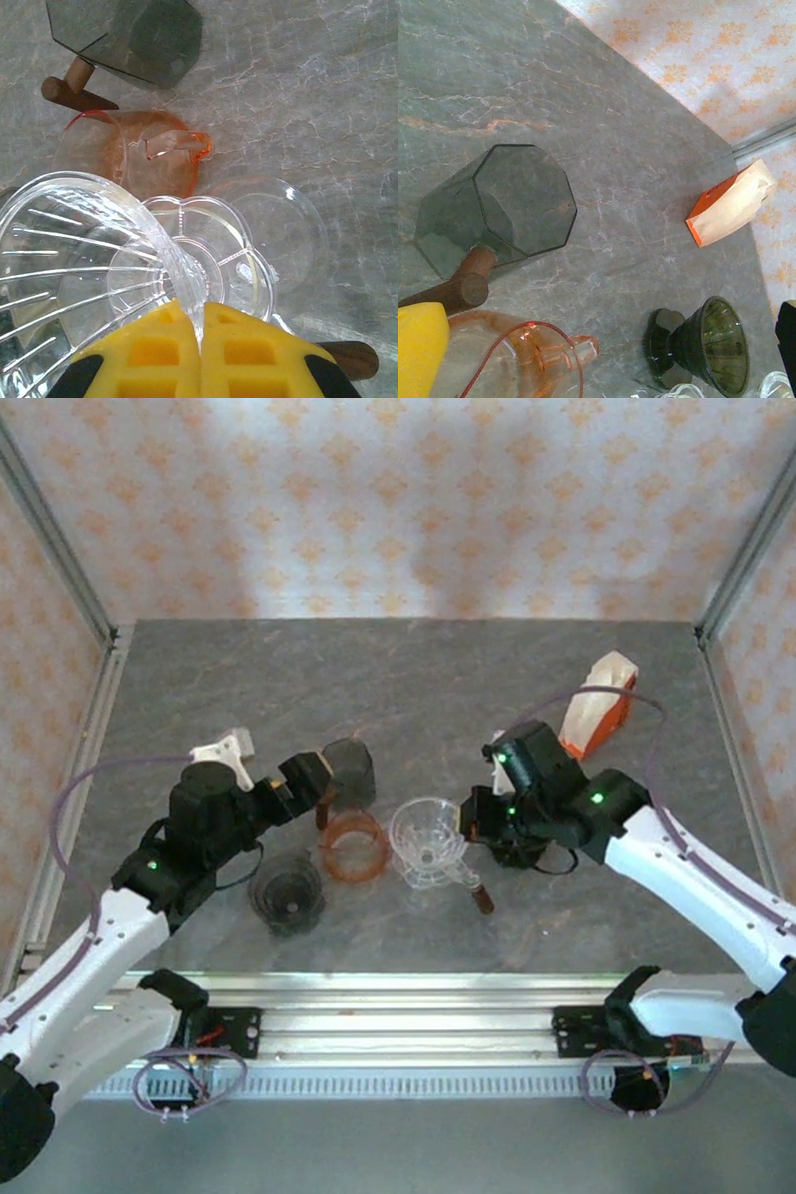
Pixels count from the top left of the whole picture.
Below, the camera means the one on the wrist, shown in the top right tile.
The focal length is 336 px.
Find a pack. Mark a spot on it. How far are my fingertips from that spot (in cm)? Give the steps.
Where the fingertips would meet: at (610, 318), depth ≈ 9.4 cm
Pack: at (731, 202), depth ≈ 54.9 cm
Ahead = object depth - fingertip depth = 54.9 - 9.4 = 45.5 cm
Right of the fingertips ≈ 20.5 cm
Down from the fingertips ≈ -2.2 cm
Straight-line distance = sqrt(ahead^2 + right^2 + down^2) = sqrt(45.5^2 + 20.5^2 + (-2.2)^2) = 50.0 cm
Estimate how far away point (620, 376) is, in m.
0.356
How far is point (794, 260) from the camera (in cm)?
75.5
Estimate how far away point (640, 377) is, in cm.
37.5
